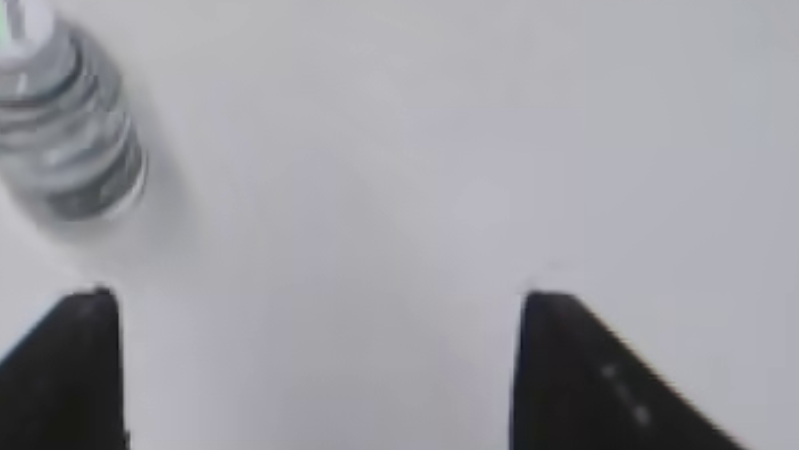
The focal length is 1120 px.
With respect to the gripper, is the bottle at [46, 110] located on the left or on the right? Left.
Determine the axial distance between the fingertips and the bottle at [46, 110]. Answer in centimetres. 24.0 centimetres.
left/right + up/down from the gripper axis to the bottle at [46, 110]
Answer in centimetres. 8.5 centimetres left, 6.9 centimetres down.
